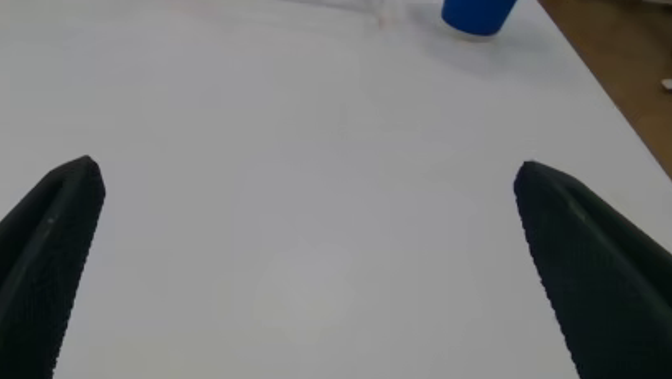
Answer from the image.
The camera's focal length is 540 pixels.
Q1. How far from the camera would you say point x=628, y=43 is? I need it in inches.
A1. 99.3in.

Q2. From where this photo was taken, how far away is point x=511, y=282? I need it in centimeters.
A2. 30.7cm.

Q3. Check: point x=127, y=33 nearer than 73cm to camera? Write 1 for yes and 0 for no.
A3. 1

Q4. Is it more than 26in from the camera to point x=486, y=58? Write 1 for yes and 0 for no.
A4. 0

